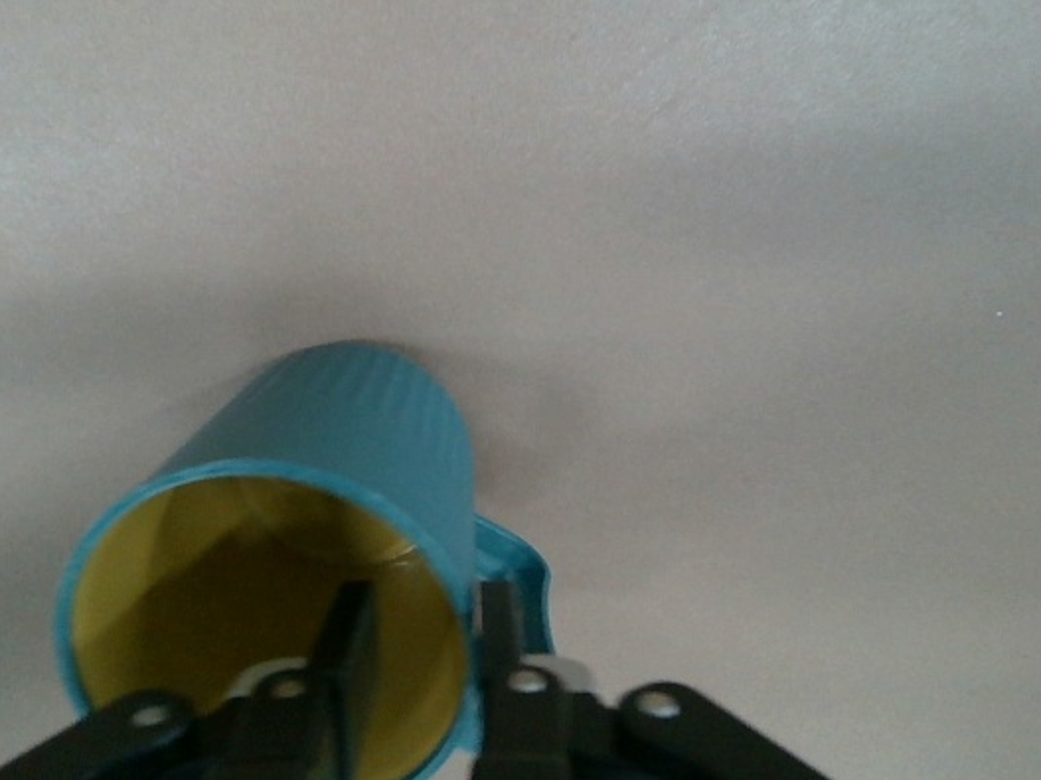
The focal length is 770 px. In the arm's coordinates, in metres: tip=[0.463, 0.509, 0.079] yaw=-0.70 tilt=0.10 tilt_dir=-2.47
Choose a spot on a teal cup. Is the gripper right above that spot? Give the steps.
Teal cup: at (332, 478)
Spot straight below the gripper: (443, 481)
Error right in the image ≈ -0.015 m
Error up in the image ≈ 0.037 m
Image right, in the arm's axes = (cos(yaw), sin(yaw)) = (cos(-0.70), sin(-0.70)) = (0.765, -0.644)
Image up, in the arm's axes = (-sin(yaw), cos(yaw)) = (0.644, 0.765)
Move = error right · image right + error up · image up = -0.015 · (0.765, -0.644) + 0.037 · (0.644, 0.765) = (0.012, 0.038) m
Target = tip + move = (0.463, 0.509) + (0.012, 0.038) = (0.475, 0.547) m
Length of the move = √(0.012² + 0.038²) = 0.040 m
Lined up (within 0.02 m)? 0.040 ≥ 0.02, so no
